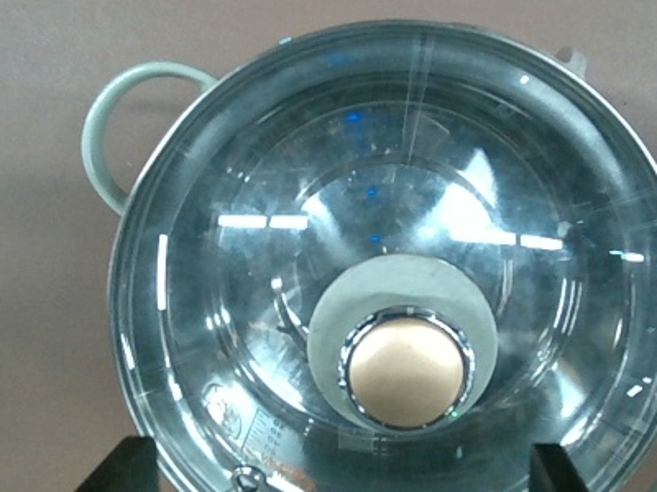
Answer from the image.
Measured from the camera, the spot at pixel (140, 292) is 272 mm away.
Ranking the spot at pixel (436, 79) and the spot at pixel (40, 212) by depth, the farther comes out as the spot at pixel (40, 212).
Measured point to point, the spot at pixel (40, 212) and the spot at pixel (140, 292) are 171 mm apart.
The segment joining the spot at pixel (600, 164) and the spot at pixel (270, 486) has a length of 202 mm.
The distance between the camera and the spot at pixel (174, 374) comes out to 283 mm.
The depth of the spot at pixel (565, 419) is 287 mm.
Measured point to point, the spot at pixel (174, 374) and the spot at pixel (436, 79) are 170 mm apart.
